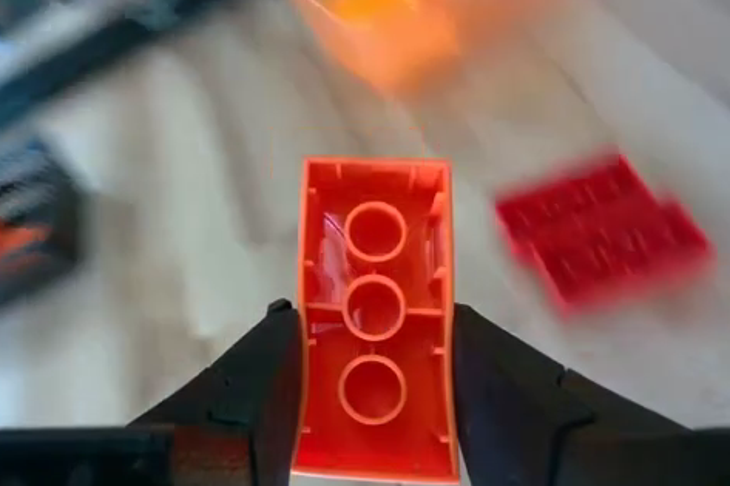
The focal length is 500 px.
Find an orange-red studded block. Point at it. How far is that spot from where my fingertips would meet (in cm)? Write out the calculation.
Where the fingertips would meet: pixel (373, 326), depth: about 11.0 cm
Orange-red studded block: pixel (375, 236), depth: about 10.9 cm
Forward = object depth - fingertip depth = 10.9 - 11.0 = -0.1 cm
Right of the fingertips: about 0.0 cm
Down from the fingertips: about -1.9 cm
Distance = sqrt(forward^2 + right^2 + down^2) = sqrt((-0.1)^2 + 0.0^2 + (-1.9)^2) = 1.9 cm
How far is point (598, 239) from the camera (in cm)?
21.9
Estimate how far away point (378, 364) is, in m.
0.10
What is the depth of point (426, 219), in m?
0.11
